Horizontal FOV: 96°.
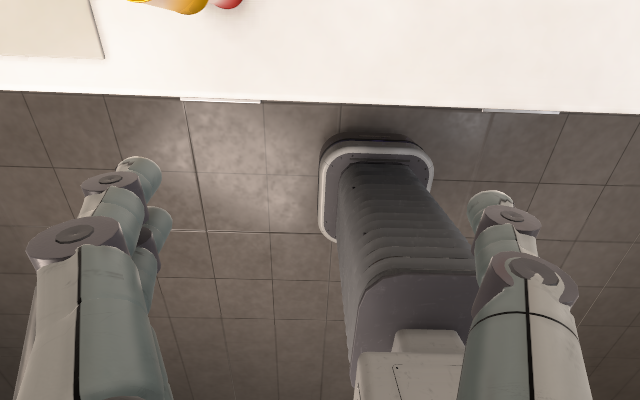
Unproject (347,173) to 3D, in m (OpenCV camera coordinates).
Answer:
(0.106, -0.102, 1.116)

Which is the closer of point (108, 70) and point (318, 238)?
point (108, 70)

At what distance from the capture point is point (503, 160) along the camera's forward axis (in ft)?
4.70

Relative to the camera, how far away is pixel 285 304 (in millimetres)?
1885

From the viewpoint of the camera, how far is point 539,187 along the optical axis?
1503 millimetres

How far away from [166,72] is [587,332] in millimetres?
2878

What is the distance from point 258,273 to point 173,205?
2.043 feet

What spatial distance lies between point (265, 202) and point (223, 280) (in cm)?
62.5

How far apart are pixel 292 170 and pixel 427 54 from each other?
1.07 m

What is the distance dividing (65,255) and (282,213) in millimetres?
1512

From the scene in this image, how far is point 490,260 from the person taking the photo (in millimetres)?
88

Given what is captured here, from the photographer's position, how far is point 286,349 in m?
2.10

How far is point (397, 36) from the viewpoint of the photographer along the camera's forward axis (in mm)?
411

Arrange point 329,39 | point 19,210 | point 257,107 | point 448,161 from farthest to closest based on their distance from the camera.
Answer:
point 19,210 > point 448,161 > point 257,107 > point 329,39

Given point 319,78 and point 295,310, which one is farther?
point 295,310

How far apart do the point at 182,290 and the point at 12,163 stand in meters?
1.06

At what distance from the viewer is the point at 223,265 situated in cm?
173.0

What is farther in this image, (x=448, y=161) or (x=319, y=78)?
(x=448, y=161)

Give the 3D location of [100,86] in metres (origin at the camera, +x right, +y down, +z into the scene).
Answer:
(-0.333, -0.172, 0.439)

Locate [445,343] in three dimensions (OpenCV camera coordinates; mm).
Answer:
(262, 300, 606)

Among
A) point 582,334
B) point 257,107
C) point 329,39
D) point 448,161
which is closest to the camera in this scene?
point 329,39

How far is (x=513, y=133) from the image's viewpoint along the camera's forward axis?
1369mm

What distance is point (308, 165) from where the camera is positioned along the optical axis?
1437mm
